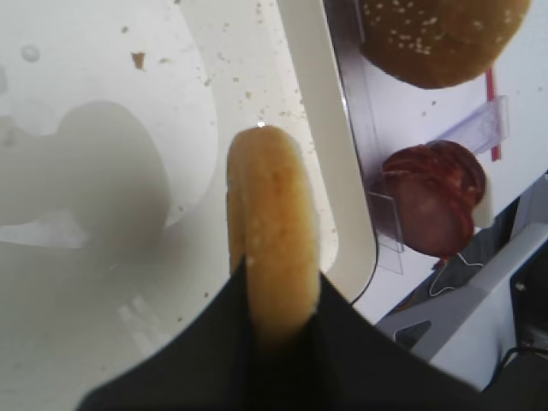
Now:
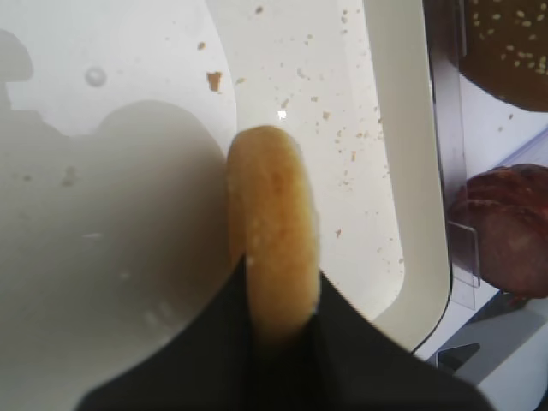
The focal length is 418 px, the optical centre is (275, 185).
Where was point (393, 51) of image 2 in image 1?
[305, 39]
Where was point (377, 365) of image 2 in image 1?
on the gripper
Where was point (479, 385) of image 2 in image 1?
[432, 359]
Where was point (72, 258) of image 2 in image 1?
[14, 209]
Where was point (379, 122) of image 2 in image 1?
[301, 102]
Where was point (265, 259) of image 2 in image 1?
moved
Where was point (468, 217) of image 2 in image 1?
[386, 186]
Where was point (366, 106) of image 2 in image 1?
[286, 88]
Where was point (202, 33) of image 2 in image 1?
[125, 18]
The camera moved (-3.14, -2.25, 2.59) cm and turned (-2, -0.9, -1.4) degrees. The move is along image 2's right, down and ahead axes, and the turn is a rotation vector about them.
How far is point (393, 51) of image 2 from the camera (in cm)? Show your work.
Same point in image 1: (305, 39)
Lens distortion: small
Corrected for the turn = (305, 39) rotated by (2, 0.9, 1.4) degrees = (316, 23)
Shift in x = 316 - 393 = -77 px
Pixels from centre = 316 - 275 = 41 px
Depth = (focal length × move right - pixels from centre × move ahead) / shift = (418 × (-3.14) - 41 × 2.59) / (-77) = (-1312.52 - 106.19) / (-77) = -1418.71 / (-77) = 18.4 cm
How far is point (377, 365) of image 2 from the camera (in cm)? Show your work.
Same point in image 1: it moves with the camera, so can't triangulate
Depth ≈ 6.4 cm
